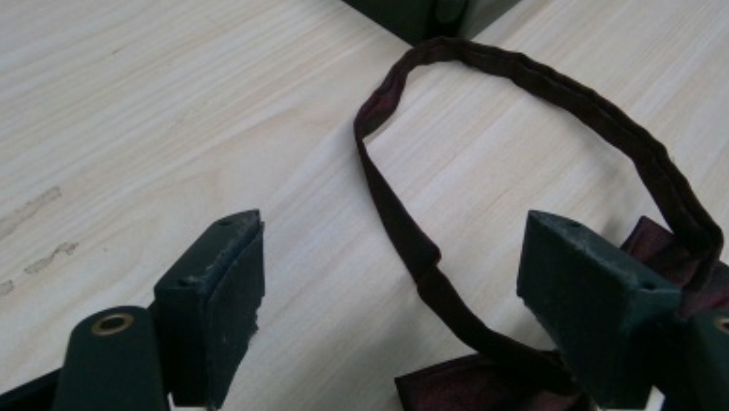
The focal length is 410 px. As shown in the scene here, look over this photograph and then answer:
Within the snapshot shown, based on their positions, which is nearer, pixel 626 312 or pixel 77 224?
pixel 626 312

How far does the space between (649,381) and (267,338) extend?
105 millimetres

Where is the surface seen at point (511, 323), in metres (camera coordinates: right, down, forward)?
(0.051, 0.041, 0.142)

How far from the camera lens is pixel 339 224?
15.7 centimetres

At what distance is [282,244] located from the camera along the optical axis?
0.497 feet

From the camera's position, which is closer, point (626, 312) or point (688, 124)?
point (626, 312)

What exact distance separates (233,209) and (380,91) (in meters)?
0.082

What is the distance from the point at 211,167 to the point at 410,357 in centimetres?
10.7

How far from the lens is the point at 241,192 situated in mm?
162

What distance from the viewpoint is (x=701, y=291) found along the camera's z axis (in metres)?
0.131

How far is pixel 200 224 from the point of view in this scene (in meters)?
0.154

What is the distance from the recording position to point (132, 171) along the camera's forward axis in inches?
6.43

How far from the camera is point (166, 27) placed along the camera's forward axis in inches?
8.09

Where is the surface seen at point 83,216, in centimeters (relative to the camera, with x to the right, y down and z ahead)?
(-10.7, 0.4, 15.2)

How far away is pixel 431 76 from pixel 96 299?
0.551 feet

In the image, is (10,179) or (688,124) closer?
(10,179)

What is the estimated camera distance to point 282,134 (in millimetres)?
176

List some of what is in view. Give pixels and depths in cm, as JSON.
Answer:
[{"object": "strap", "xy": [523, 79], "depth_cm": 19.6}, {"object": "bow", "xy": [483, 400], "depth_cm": 12.2}]
